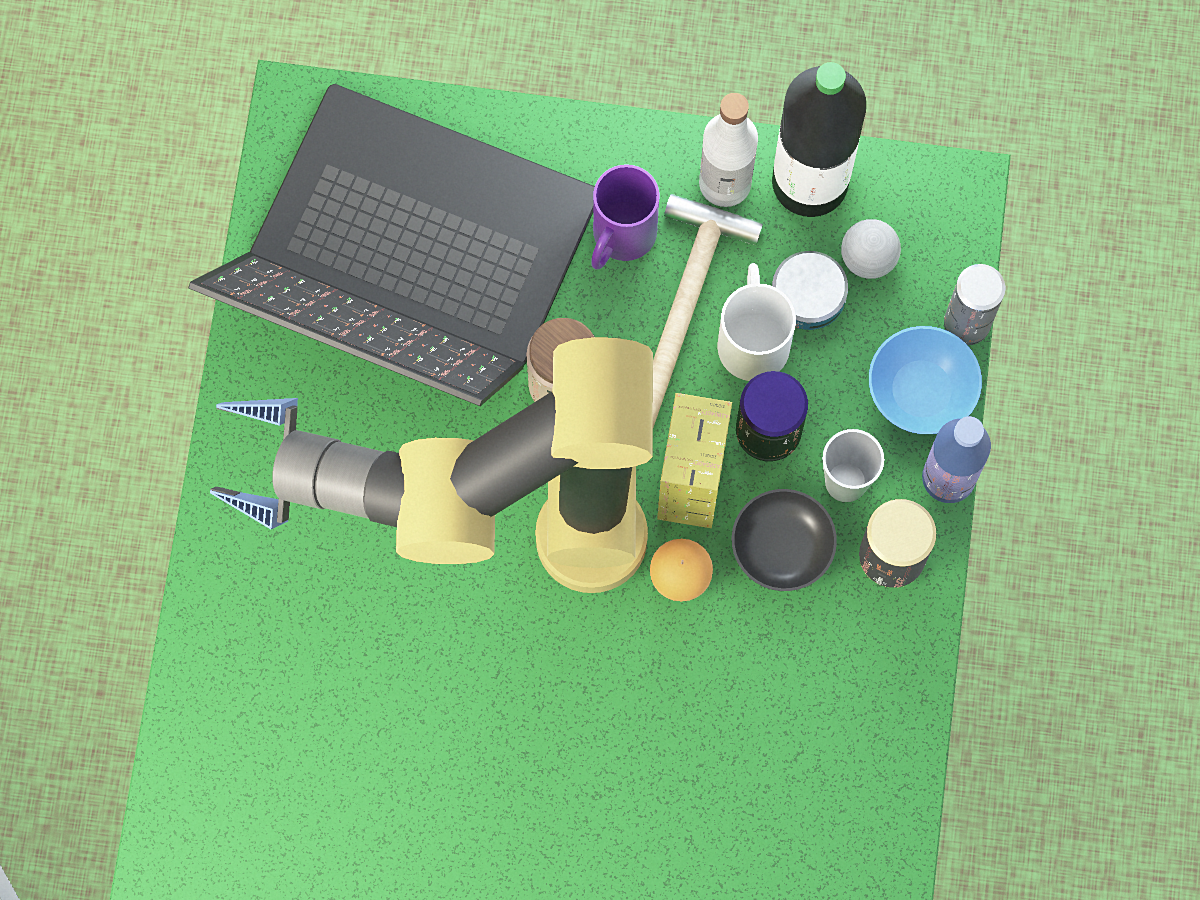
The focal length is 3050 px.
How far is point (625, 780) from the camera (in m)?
3.300
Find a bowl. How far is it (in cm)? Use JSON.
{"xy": [924, 379], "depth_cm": 341.9}
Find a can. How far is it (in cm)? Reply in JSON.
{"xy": [897, 543], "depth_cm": 325.9}
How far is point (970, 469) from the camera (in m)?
3.255
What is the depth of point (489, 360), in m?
3.370
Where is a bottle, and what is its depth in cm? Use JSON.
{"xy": [956, 460], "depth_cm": 324.5}
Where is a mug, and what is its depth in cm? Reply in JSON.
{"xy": [624, 214], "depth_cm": 347.1}
